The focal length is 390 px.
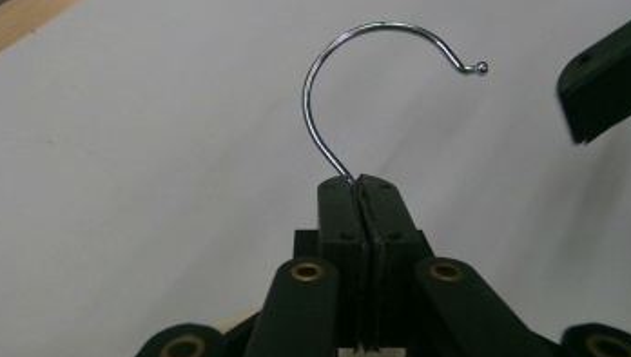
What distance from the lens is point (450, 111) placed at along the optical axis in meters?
0.21

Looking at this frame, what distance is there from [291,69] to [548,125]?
140 millimetres

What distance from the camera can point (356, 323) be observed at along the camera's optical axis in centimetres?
7.7

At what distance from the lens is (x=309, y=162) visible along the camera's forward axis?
19.4cm

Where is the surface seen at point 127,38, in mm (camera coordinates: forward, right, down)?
(257, -123, -91)

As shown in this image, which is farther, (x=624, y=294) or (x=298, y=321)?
(x=624, y=294)

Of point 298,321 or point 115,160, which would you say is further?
point 115,160

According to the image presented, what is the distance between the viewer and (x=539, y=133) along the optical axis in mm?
194

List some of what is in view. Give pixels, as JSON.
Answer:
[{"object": "hook", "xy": [309, 87]}]

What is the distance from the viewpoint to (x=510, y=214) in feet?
0.56

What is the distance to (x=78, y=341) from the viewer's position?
155mm

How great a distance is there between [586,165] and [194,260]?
0.603 feet

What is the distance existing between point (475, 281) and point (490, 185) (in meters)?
0.13

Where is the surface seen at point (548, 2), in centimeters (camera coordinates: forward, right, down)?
(24.7, 14.6, -11.0)

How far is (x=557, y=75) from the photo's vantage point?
214 mm

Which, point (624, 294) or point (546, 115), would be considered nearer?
point (624, 294)

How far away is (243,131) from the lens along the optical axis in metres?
0.21

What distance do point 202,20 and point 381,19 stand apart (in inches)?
4.62
